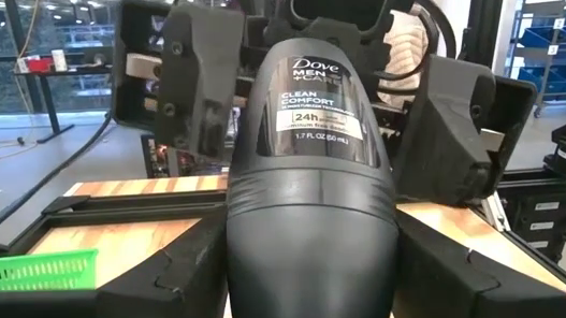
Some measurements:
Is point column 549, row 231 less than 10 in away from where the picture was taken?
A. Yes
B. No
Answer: B. No
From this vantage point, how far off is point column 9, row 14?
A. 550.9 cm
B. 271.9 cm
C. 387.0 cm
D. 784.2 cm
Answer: C. 387.0 cm
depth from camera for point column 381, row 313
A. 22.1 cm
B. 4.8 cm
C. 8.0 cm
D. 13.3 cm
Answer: C. 8.0 cm
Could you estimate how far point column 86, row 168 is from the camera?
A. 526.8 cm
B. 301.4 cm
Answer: B. 301.4 cm
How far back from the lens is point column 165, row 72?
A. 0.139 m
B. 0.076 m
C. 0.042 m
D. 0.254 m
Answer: A. 0.139 m
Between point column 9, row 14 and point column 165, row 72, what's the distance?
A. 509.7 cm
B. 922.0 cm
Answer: A. 509.7 cm
